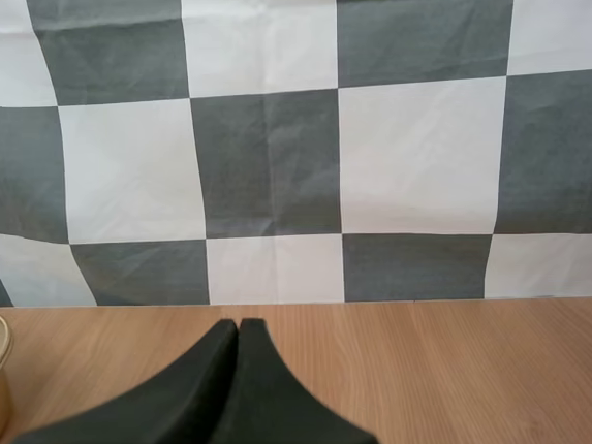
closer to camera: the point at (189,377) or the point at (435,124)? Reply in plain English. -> The point at (189,377) is closer to the camera.
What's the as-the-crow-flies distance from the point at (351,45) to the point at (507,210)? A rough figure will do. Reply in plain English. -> Roughly 9 inches in a straight line.
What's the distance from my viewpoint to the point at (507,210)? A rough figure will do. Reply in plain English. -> The camera is 16 inches from the point at (507,210).
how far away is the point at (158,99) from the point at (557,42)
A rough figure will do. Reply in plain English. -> About 15 inches apart.
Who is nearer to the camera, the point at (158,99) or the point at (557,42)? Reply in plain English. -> Should be the point at (557,42).
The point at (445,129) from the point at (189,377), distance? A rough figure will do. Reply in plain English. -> That's roughly 15 inches.
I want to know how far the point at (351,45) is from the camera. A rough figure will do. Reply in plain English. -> It's about 15 inches away.
